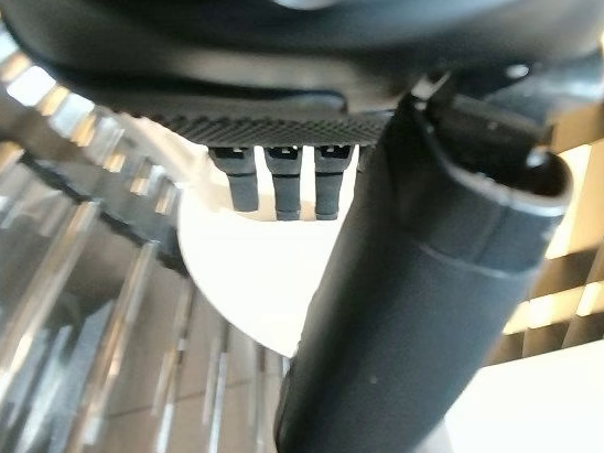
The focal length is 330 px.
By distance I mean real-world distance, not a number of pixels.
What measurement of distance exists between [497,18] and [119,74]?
0.166 feet

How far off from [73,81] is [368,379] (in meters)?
0.07

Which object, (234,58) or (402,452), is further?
(402,452)

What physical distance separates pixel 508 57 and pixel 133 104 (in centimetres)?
5.7

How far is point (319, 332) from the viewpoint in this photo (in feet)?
0.21

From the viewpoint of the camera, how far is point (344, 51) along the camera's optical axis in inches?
1.77

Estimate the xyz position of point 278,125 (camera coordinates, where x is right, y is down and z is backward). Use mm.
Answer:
(-5, -22, -74)

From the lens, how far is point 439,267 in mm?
48

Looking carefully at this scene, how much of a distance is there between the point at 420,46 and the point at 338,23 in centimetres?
1.1

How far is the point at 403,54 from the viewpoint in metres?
0.04

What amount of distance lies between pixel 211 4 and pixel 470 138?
0.04 meters

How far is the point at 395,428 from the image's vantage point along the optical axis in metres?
0.06

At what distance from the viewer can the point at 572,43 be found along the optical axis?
0.04 meters

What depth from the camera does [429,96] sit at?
53mm

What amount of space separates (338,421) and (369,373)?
0.59 inches

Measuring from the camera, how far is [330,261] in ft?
0.21

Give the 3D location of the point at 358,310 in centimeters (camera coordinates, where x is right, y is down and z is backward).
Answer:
(1.0, 1.4, -5.6)

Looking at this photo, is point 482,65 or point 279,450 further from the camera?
point 279,450

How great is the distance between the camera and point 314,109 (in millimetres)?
61

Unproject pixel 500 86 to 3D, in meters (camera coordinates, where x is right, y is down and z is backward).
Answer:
(0.028, -0.020, -0.048)
